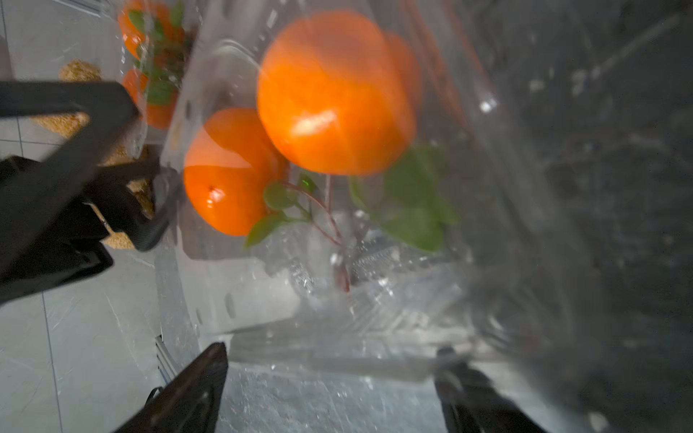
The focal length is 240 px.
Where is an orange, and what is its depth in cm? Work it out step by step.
Position in the image: (234, 161)
Endpoints: (197, 133), (262, 198)
Size in pixels = √((262 − 197)² + (198 − 133)²) = 92 px
Real size ≈ 4.7 cm
Distance = focal length × real size / size in pixels = 240 × 4.7 / 92 = 12.3 cm
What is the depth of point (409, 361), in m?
0.128
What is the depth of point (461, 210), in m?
0.105
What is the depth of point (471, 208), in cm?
10.2
